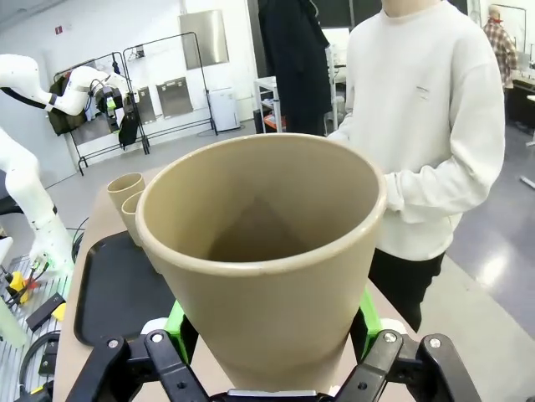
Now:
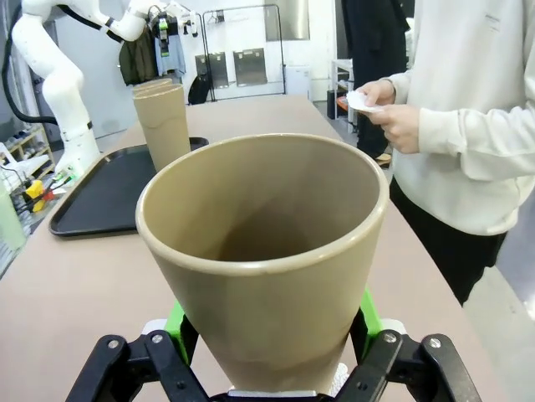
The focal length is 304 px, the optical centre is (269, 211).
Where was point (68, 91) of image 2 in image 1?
[31, 183]
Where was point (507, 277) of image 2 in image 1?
[458, 261]
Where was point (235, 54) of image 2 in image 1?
[158, 86]
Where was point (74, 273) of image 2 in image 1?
hidden
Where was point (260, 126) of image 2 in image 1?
hidden
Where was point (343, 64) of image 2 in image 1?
[266, 84]
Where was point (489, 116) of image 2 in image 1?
[421, 175]
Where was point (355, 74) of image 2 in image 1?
[280, 95]
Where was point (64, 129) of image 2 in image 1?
[33, 218]
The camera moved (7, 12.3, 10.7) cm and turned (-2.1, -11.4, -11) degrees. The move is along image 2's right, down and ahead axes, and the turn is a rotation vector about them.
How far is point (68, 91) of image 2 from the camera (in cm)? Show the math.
In image 1: (31, 183)
Lens distortion: too large to triangulate
Depth by eye ≈ 70.7 cm
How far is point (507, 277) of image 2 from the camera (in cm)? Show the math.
In image 1: (458, 261)
Lens distortion: too large to triangulate
Depth by eye ≈ 127.9 cm
